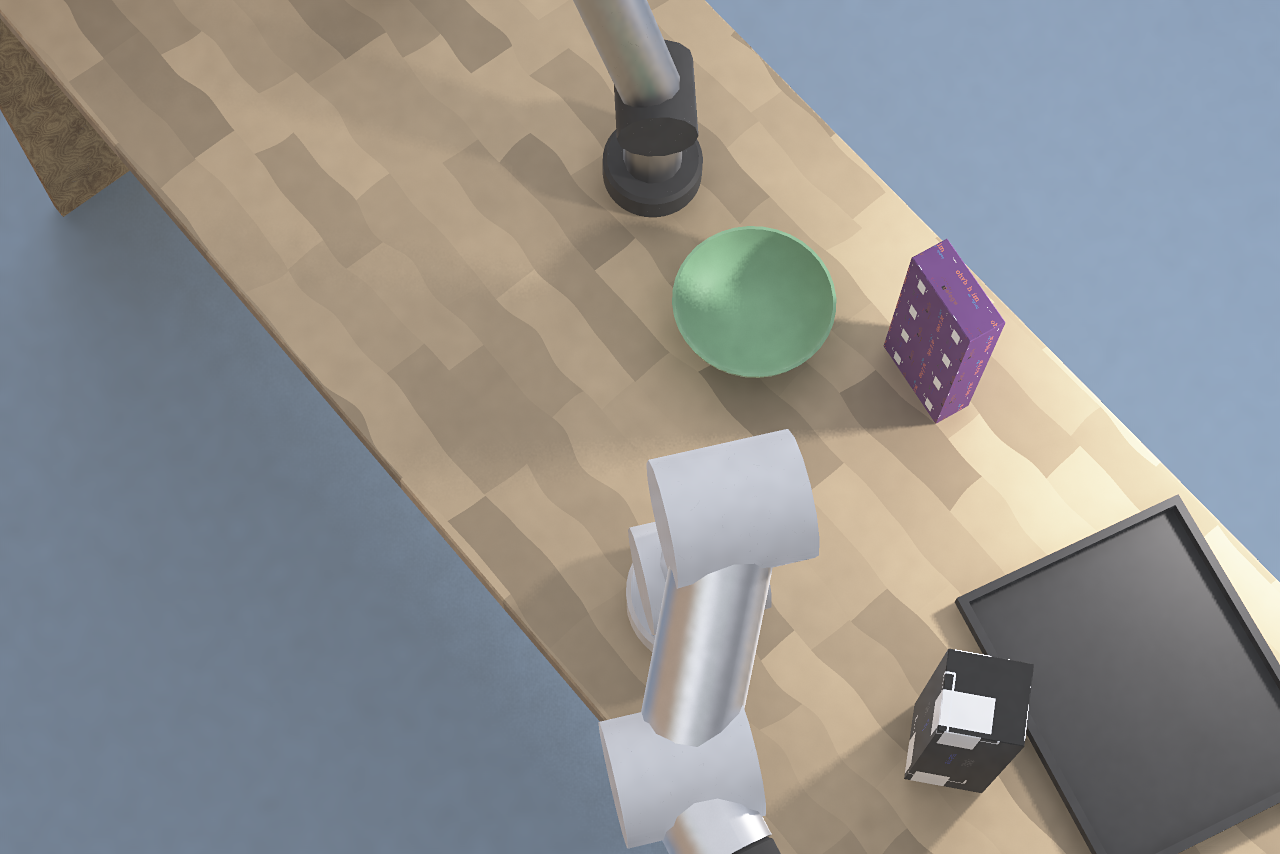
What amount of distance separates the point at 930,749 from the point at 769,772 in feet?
0.572

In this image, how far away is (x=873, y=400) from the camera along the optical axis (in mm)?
1888

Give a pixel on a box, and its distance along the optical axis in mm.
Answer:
(969, 721), 1589 mm

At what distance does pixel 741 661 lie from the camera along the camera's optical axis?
143.5 cm

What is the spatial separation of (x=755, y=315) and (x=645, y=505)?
0.209m

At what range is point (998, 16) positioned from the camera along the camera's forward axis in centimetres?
288.6

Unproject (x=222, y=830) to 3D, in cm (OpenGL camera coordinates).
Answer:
(-49.8, -48.1, -248.1)

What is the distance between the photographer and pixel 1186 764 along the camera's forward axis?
5.816 feet

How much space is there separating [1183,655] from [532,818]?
95.0 centimetres

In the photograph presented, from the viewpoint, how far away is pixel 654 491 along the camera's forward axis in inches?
56.53

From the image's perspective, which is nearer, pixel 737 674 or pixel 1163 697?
pixel 737 674

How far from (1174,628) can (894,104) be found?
1199mm

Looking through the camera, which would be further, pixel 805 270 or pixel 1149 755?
pixel 805 270

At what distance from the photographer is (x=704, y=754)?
1.433 m

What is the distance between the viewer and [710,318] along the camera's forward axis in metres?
1.910

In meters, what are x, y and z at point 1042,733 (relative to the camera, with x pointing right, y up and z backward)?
(0.345, -0.262, -1.780)

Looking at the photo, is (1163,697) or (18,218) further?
(18,218)

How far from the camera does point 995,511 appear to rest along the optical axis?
1853mm
